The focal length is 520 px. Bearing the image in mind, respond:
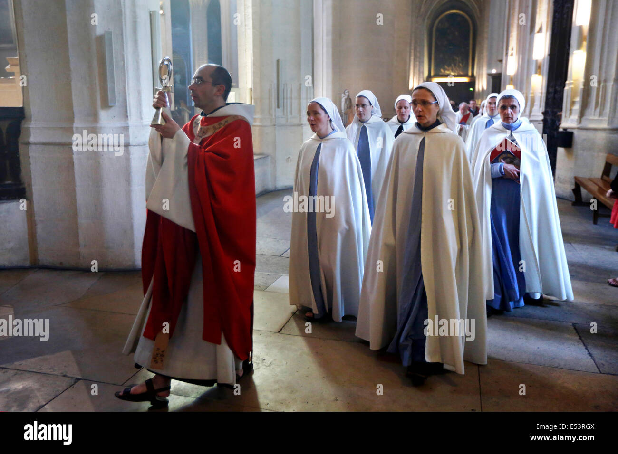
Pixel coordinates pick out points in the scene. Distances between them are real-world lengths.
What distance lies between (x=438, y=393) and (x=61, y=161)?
4.53m

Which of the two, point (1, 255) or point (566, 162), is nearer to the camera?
point (1, 255)

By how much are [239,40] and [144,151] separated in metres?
6.30

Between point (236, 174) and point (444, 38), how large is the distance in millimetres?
35432

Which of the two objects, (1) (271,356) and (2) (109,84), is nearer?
(1) (271,356)

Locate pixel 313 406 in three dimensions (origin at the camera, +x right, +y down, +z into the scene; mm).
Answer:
(27, 1083, 3117)

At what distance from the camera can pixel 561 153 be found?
10719mm

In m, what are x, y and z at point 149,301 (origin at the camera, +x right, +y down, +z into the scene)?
(-0.98, 0.46, 3.17)

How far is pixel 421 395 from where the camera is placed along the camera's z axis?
325 centimetres

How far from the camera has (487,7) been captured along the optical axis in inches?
1172

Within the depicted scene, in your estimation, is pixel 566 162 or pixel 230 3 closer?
pixel 566 162

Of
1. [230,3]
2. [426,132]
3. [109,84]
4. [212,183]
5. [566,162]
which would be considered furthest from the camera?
[230,3]

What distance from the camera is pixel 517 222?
479cm

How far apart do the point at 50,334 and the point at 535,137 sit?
179 inches

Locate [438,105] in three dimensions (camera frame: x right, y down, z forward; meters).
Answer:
(0.88, -0.83, 3.52)

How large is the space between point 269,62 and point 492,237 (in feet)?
24.9

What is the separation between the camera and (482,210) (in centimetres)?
475

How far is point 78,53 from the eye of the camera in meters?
5.37

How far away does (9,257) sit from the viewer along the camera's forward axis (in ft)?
18.4

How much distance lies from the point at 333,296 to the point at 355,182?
39.9 inches

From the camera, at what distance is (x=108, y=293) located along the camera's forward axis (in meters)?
5.03

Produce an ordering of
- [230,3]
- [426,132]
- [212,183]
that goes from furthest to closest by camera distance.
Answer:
[230,3]
[426,132]
[212,183]

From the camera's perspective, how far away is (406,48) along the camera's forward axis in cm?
1866
